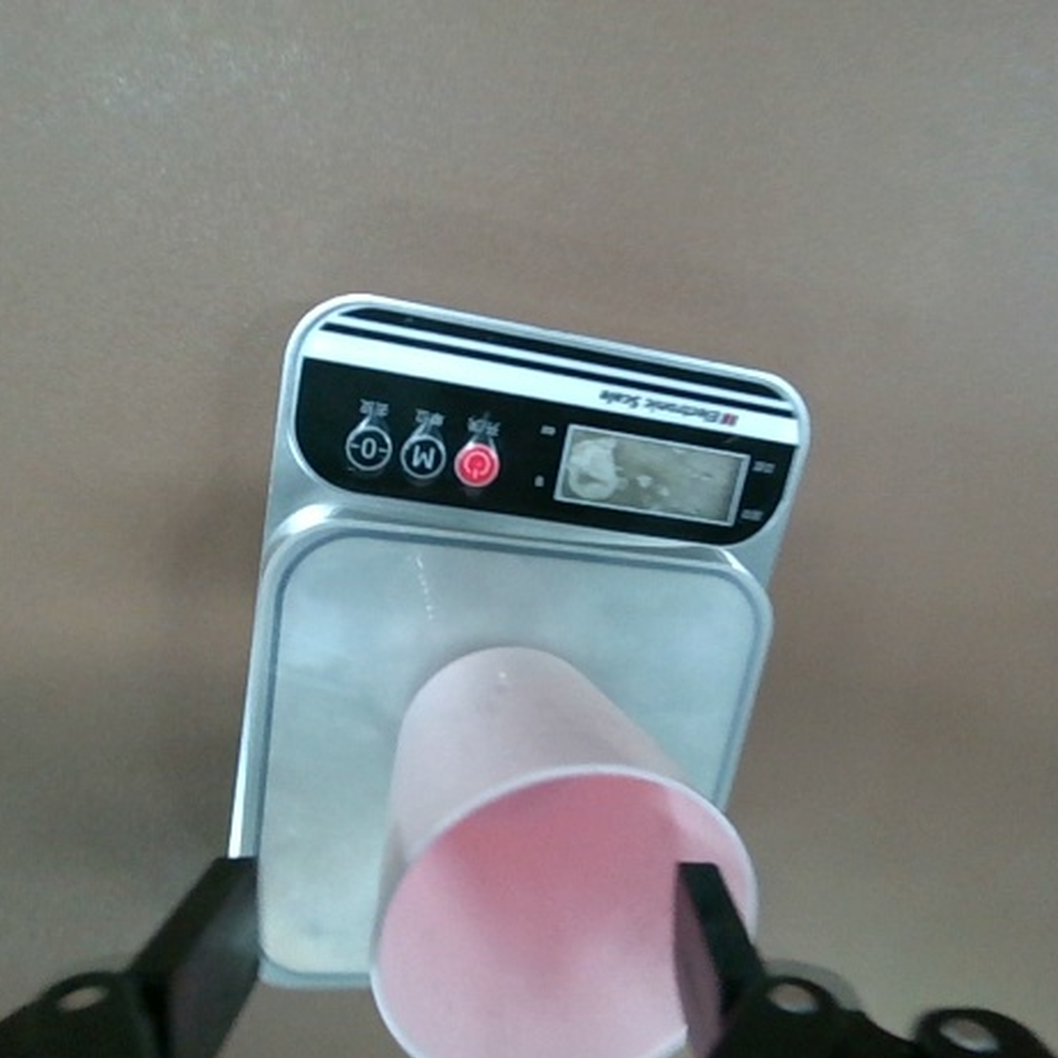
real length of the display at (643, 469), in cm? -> about 5.3 cm
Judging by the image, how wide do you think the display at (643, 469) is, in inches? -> about 0.8 in
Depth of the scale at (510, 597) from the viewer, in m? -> about 0.244 m
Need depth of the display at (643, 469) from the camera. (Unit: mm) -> about 251 mm
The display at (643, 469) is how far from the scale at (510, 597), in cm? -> about 5.2 cm
